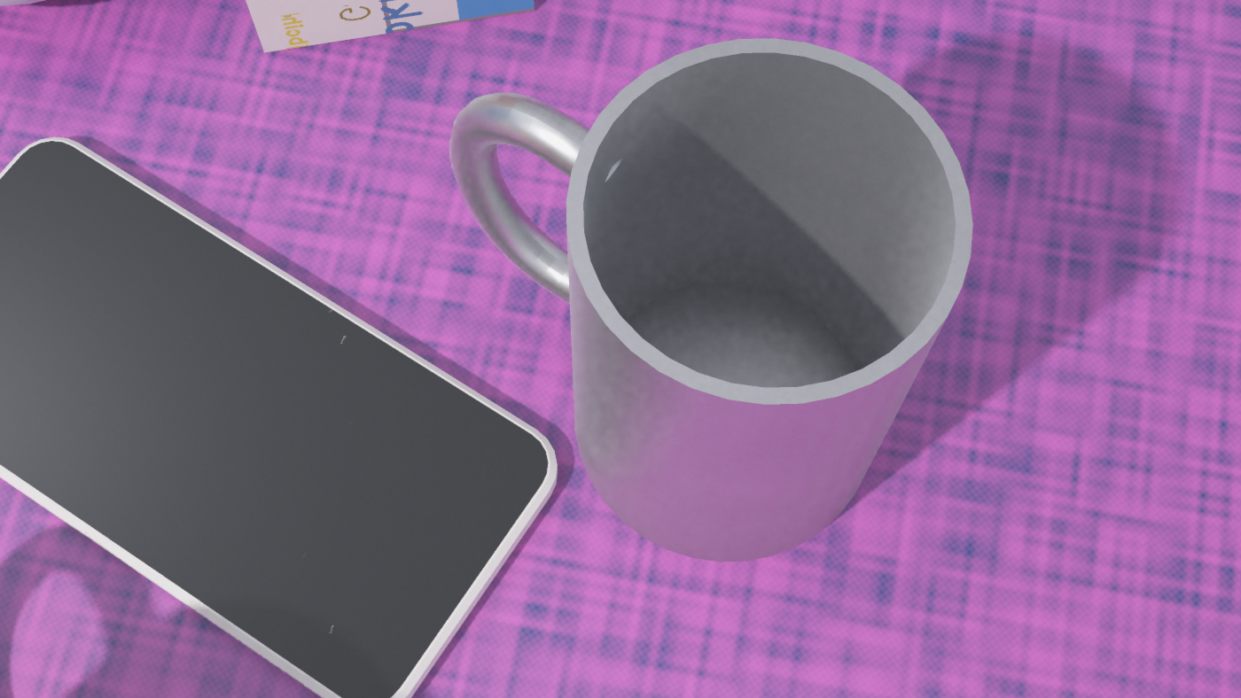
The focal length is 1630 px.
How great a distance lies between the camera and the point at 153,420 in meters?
0.374

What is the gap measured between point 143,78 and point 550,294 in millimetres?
121

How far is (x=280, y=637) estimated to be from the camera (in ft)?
1.167

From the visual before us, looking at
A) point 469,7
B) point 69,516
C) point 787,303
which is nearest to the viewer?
point 69,516

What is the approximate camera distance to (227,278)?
1.269ft

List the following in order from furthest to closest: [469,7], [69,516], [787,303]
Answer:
[469,7] > [787,303] > [69,516]

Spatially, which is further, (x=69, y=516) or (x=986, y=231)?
(x=986, y=231)

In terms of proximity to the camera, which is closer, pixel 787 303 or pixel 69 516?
pixel 69 516

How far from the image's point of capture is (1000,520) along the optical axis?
376 mm

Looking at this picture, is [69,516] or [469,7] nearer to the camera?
[69,516]

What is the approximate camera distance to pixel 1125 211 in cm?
40.6

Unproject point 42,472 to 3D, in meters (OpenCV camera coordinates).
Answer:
(-0.131, 0.028, 0.369)

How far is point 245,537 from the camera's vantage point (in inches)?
14.32

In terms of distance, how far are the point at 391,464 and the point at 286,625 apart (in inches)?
1.68

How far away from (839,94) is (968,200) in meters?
0.034

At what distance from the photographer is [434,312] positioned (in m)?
0.393

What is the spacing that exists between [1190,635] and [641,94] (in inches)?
7.19

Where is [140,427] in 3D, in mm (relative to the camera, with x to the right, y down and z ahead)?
(-110, 18, 373)

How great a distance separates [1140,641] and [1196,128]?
0.135 meters

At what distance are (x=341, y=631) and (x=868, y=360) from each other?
0.435 ft

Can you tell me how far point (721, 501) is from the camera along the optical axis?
1.073 ft

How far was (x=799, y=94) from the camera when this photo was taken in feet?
1.011

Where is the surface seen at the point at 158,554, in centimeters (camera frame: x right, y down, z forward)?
(-10.3, 4.6, 36.2)
